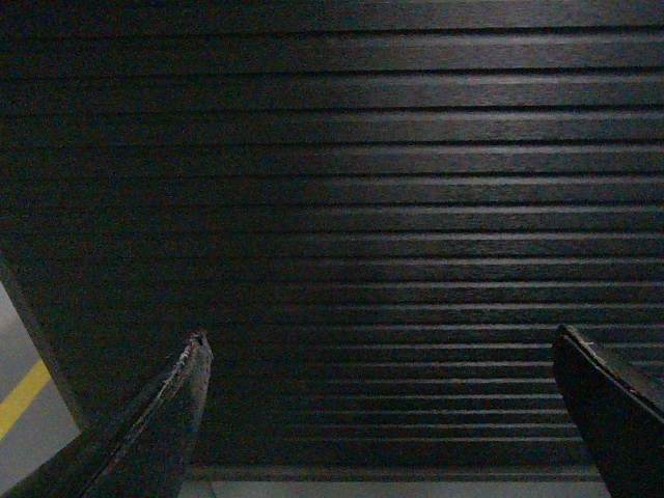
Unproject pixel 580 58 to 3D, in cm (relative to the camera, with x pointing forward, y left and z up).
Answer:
(25.3, -14.6, 12.3)

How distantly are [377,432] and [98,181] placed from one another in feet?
1.114

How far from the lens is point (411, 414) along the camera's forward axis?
16.23 inches

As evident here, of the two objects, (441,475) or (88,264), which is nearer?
(88,264)

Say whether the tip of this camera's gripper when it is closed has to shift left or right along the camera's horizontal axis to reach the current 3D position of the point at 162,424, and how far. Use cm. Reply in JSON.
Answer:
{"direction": "left", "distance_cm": 4.2}

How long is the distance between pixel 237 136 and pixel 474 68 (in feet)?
0.516

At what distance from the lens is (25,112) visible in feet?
0.894

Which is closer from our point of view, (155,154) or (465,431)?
(155,154)

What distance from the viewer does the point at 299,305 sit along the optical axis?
348mm

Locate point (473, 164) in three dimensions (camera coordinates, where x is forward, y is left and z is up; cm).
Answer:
(28.7, -9.1, 6.5)

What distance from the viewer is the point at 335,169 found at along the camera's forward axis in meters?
0.288

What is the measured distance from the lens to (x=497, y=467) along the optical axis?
1.465 feet

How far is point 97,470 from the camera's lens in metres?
0.062

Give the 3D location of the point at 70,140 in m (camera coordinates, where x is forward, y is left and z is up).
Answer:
(0.282, 0.185, 0.081)

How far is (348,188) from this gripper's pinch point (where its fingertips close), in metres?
0.208

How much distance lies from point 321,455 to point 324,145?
33.3cm

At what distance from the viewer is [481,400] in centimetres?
40.0

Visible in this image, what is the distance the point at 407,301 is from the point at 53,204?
280 millimetres

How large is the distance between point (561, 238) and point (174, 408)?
1.011 ft

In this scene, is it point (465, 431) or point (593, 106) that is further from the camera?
point (465, 431)

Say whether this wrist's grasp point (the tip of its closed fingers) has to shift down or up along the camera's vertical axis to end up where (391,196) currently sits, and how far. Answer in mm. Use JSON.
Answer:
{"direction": "up", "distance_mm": 67}

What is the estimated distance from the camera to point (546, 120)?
0.893 ft

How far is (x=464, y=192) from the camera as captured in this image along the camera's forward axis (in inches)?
11.68

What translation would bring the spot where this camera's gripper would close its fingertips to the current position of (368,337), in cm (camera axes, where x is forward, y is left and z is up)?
(26.2, -1.5, -4.6)

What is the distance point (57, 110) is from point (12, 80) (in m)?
0.027
